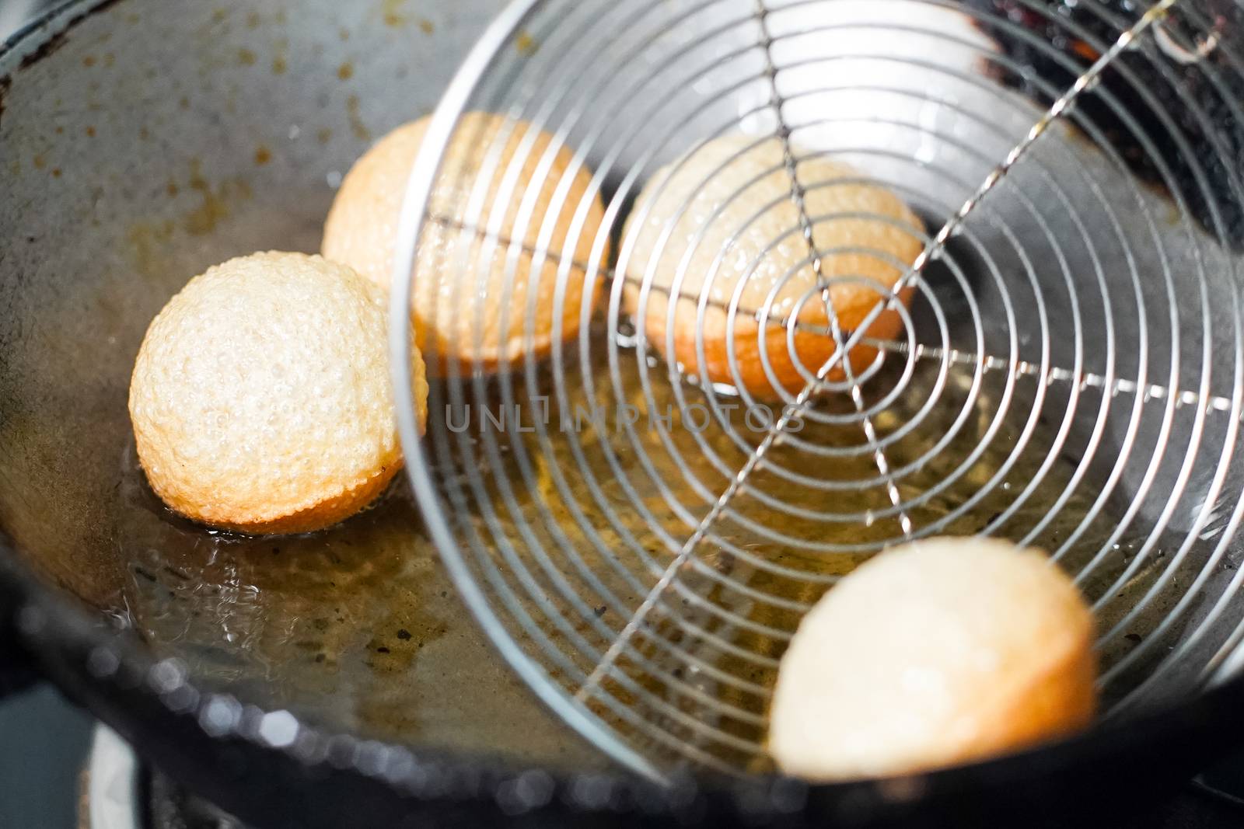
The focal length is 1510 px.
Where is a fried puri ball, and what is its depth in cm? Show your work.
Pixel: (933, 663)
Edge pixels: (771, 715), (1090, 613)
Size in the image = sqrt((1090 - 771)^2 + (715 - 613)^2) = 335 px
Real size: about 5.2 cm
Depth = focal length * real size / size in the image = 1510 * 5.2 / 335 = 23.4 cm
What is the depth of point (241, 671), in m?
0.28
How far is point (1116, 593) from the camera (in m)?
0.29
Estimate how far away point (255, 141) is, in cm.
34.2
